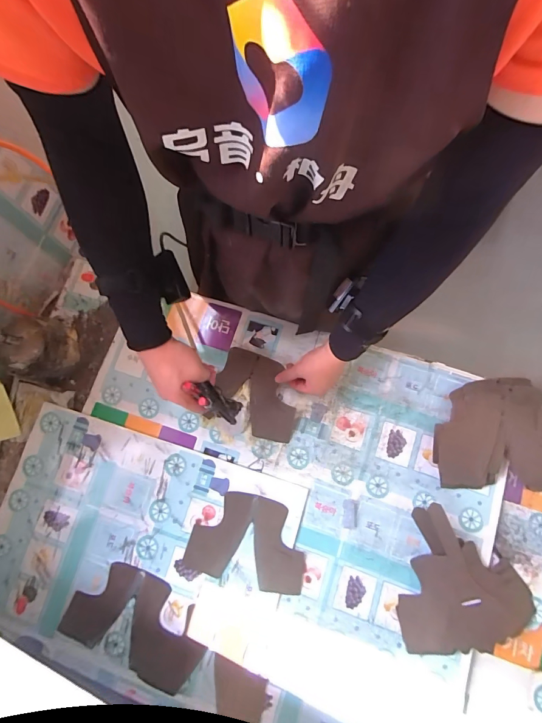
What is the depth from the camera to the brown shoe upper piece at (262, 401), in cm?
65.8
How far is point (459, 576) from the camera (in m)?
0.536
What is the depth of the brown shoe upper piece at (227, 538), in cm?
60.5
